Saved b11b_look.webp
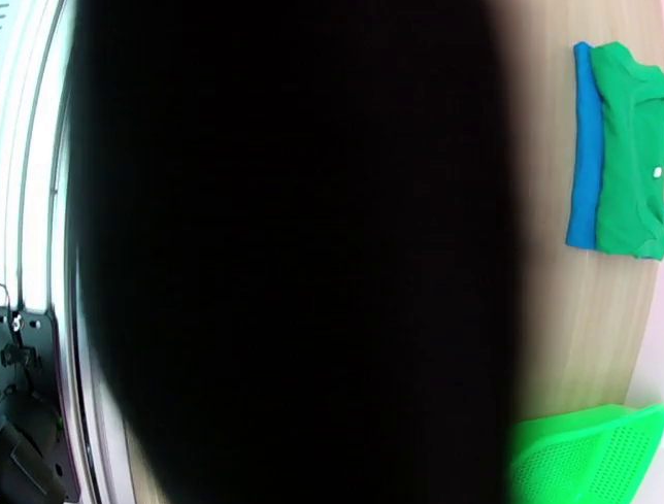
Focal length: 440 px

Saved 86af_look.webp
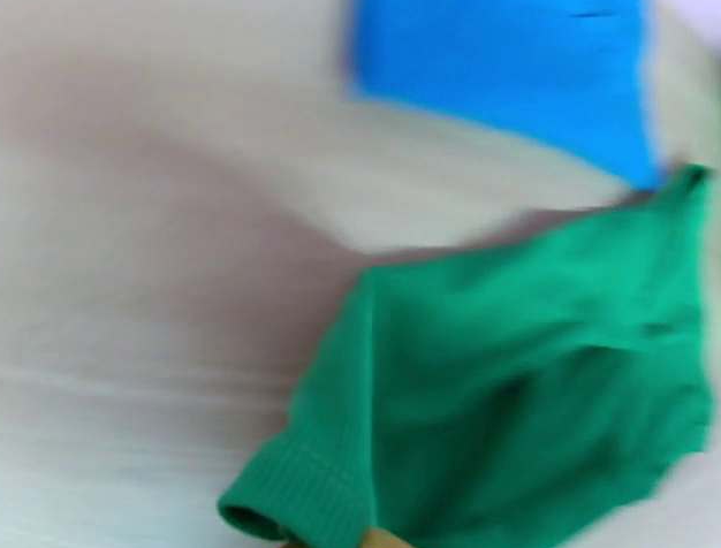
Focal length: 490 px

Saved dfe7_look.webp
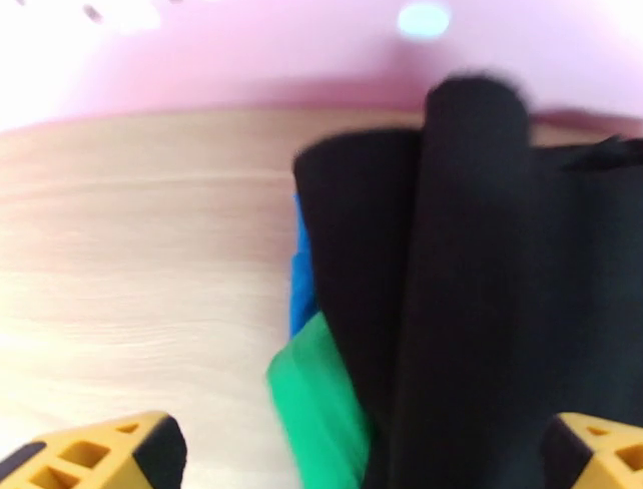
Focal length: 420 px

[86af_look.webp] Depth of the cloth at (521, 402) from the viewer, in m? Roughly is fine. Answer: The camera is 0.25 m from the cloth at (521, 402).
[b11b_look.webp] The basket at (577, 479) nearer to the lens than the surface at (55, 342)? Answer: No
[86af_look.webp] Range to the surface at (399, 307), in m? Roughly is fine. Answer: Roughly 0.23 m from the viewpoint.
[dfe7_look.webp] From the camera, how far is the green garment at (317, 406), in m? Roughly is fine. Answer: 0.13 m, roughly.
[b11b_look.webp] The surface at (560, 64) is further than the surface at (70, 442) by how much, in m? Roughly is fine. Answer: It's 0.09 m farther away.
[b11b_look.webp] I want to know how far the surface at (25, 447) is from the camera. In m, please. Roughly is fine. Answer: Around 0.24 m.
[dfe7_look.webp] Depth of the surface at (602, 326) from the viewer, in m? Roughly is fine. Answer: About 0.13 m from the camera.
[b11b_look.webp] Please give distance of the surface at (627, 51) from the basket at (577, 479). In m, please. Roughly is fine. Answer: Best guess: 0.63 m.
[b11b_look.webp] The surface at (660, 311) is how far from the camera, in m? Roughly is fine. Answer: I'd say 0.51 m.
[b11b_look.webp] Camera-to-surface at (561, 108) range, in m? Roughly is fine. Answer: The depth is 0.41 m.
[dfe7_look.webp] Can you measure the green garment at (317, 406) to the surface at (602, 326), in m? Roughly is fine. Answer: I'd say 0.11 m.
